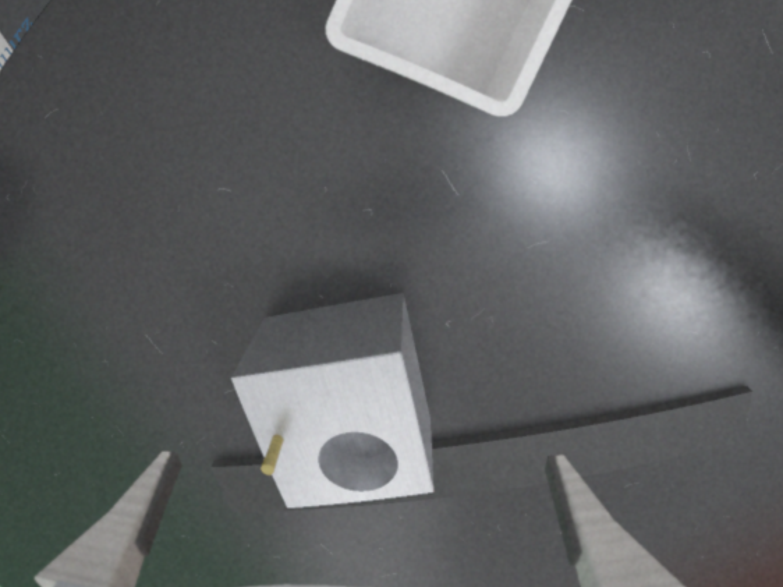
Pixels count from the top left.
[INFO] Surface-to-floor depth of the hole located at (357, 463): 0.022 m
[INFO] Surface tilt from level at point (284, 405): 0 degrees
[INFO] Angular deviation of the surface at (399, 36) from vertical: 90 degrees
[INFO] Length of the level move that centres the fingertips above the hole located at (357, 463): 0.051 m
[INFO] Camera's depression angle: 67 degrees
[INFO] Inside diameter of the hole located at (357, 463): 0.031 m
